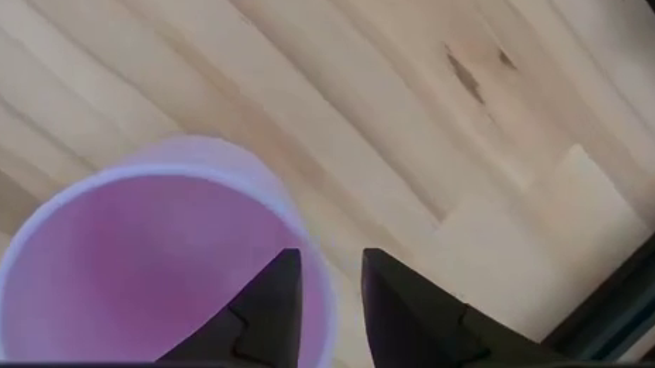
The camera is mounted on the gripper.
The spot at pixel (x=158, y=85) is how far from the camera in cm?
about 18.7cm
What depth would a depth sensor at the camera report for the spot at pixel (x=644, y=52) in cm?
about 23.3cm
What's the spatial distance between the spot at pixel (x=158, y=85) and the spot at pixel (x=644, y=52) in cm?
about 23.0cm
